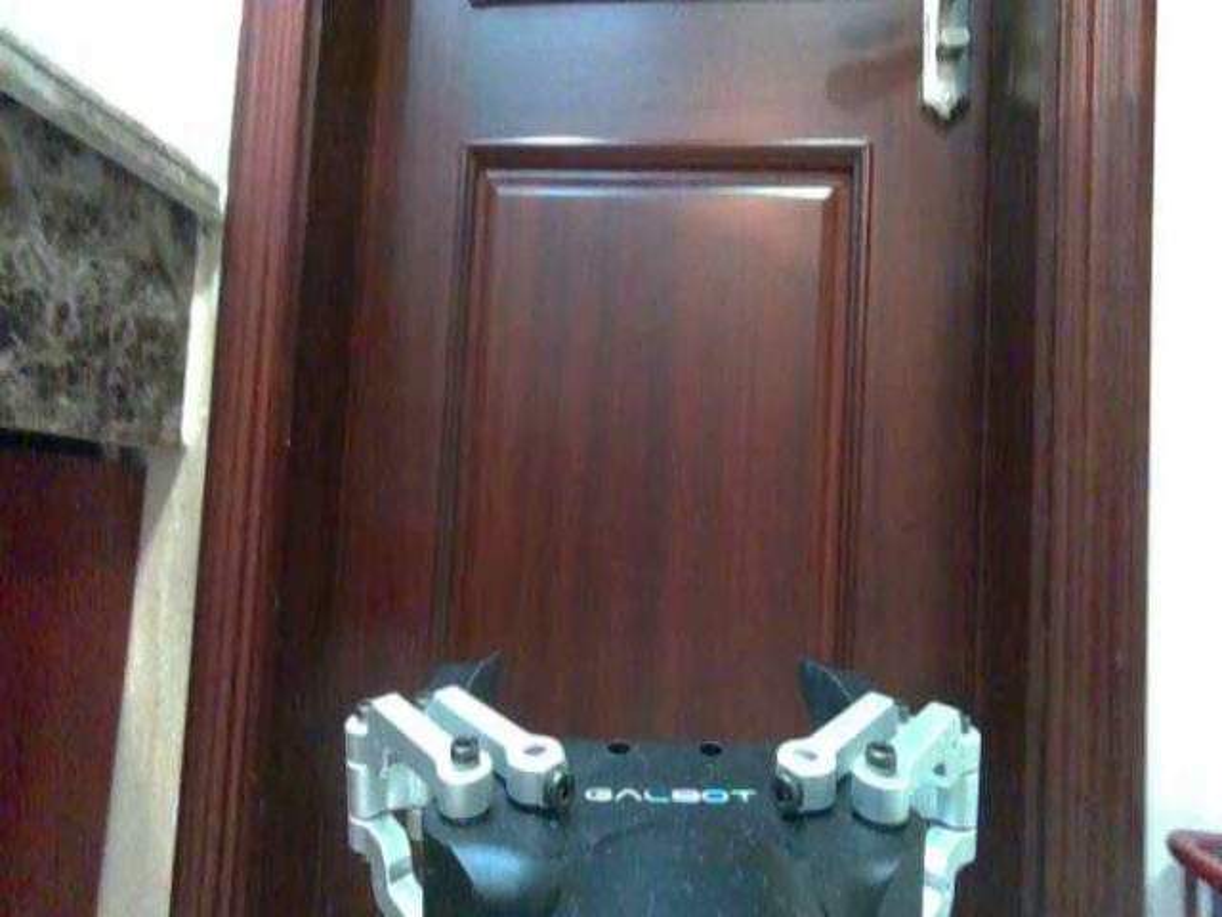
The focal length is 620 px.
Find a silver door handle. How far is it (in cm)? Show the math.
Location: (946, 54)
Edge pixels: (923, 61), (970, 61)
Size in the image = 970 - 923 = 47 px
True size ≈ 4.6 cm
Distance from the camera = focal length × true size / size in the image = 620 × 4.6 / 47 = 60.7 cm
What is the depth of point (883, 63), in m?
0.652
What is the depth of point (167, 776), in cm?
59.7
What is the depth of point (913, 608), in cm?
61.2
